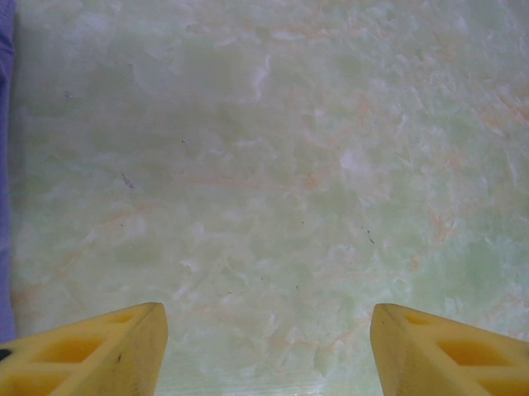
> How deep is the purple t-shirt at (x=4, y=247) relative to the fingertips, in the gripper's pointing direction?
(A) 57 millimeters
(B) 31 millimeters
A
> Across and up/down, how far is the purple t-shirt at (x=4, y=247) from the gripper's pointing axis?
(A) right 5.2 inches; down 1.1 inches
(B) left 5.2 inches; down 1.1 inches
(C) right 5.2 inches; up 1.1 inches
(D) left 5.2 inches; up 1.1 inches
B
